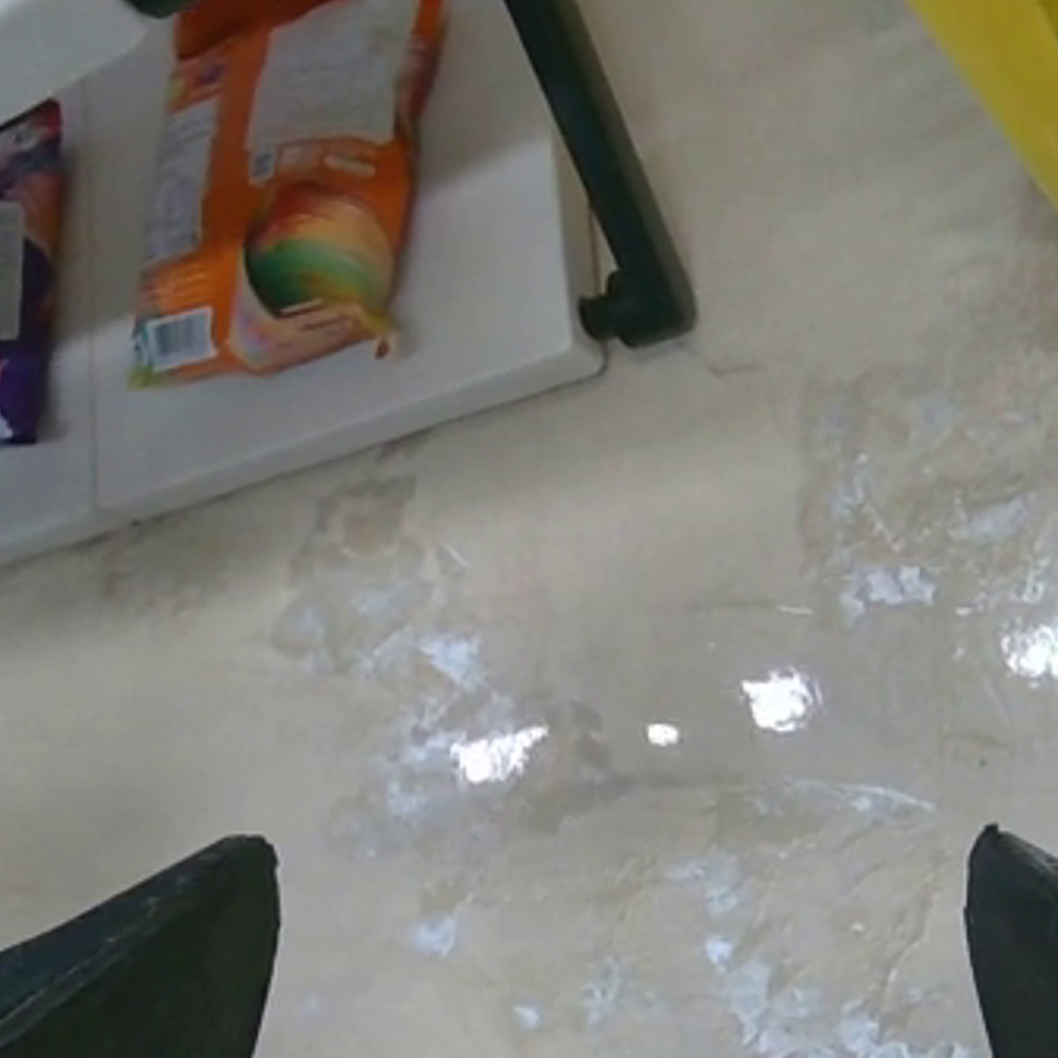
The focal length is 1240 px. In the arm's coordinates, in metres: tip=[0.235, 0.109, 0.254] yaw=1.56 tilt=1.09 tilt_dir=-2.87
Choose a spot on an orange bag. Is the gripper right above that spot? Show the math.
Orange bag: pixel (303, 64)
Where the gripper would land: (1016, 873)
Gap right in the image ≈ -0.215 m
Gap up in the image ≈ 0.284 m
Image right, in the arm's axes = (cos(yaw), sin(yaw)) = (cos(1.56), sin(1.56)) = (0.011, 1.000)
Image up, in the arm's axes = (-sin(yaw), cos(yaw)) = (-1.000, 0.011)
Move = gap right × image right + gap up × image up = -0.215 × (0.011, 1.000) + 0.284 × (-1.000, 0.011) = (-0.286, -0.212) m
New position = tip + move = (0.235, 0.109) + (-0.286, -0.212) = (-0.051, -0.103) m
Length of the move = √((-0.286)² + (-0.212)²) = 0.356 m
Lined up (within 0.02 m)? 0.356 ≥ 0.02, so no
